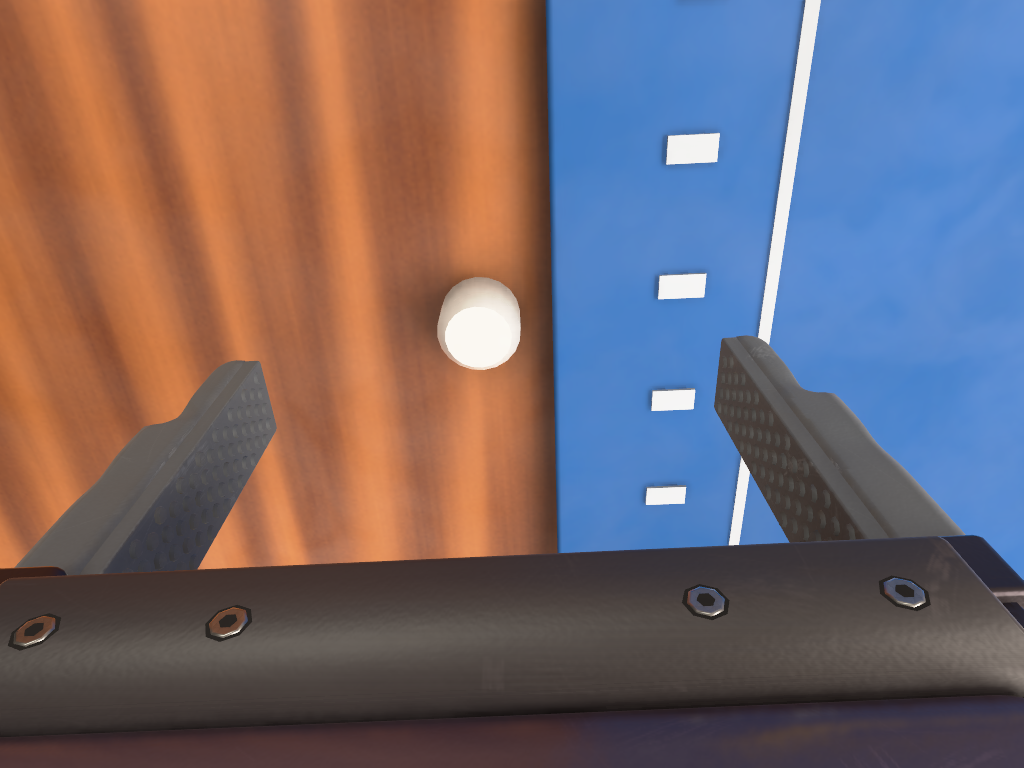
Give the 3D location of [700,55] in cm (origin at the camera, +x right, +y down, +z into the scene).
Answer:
(5.3, -9.2, 18.5)

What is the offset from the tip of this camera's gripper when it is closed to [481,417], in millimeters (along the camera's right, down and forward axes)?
(-7, 13, 91)

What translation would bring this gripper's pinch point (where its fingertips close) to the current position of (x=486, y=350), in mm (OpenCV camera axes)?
(-4, -11, 56)

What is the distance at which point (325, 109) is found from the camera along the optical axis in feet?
0.664

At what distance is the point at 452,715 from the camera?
61 mm

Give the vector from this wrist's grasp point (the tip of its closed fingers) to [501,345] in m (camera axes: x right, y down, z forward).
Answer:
(0.001, -0.013, 0.055)

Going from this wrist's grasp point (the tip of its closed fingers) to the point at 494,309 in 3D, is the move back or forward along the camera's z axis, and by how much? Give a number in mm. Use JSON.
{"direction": "forward", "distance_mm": 49}

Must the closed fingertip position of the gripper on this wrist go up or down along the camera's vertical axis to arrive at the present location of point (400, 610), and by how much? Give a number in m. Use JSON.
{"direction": "down", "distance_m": 0.024}

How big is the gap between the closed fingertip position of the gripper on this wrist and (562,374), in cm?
7.3

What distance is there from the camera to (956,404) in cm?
23.9

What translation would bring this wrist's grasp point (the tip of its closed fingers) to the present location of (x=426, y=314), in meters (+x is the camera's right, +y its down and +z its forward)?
(-0.026, -0.025, 0.071)

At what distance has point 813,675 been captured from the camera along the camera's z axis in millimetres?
61

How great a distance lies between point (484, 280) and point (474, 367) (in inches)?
1.19

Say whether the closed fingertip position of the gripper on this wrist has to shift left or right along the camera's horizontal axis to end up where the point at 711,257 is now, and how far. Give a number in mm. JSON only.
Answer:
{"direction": "right", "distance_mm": 69}

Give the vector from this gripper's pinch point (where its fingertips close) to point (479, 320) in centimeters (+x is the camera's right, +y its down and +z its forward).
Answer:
(-0.6, -2.1, 5.0)

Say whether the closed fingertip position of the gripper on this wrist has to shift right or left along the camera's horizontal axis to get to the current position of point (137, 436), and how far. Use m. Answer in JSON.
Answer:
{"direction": "left", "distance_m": 0.069}

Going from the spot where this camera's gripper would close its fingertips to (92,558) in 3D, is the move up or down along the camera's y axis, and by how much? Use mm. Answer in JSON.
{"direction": "down", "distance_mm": 26}

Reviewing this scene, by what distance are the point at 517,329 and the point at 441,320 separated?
2.5cm

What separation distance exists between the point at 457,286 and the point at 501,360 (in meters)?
0.030

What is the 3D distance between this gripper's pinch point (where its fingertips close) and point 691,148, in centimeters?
9.6
